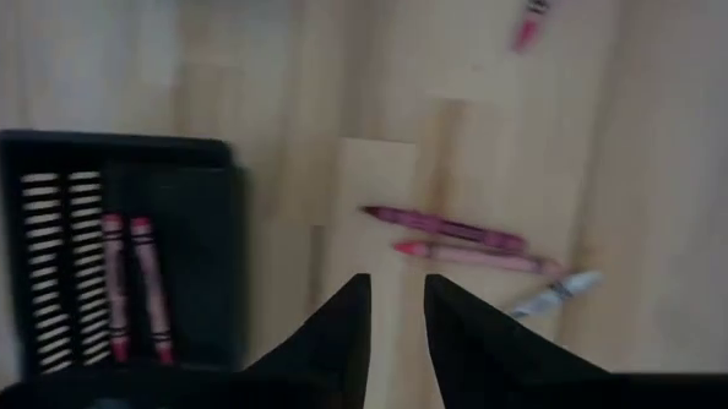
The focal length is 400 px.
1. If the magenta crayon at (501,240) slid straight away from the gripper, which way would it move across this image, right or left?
Right
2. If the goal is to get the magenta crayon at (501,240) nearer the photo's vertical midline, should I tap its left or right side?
Right
